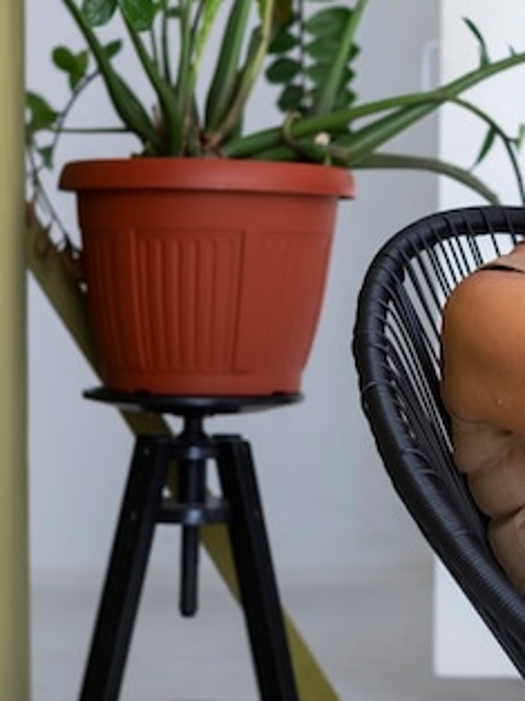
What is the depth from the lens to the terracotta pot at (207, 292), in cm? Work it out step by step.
Opposite edges: (59, 186), (354, 186)
Actual size across the line of sight ~ 36.4 cm
Size in pixels = 354 - 59 = 295 px
Focal length ~ 1760 px
Depth = focal length * actual size / size in pixels = 1760 * 36.4 / 295 = 217.2 cm
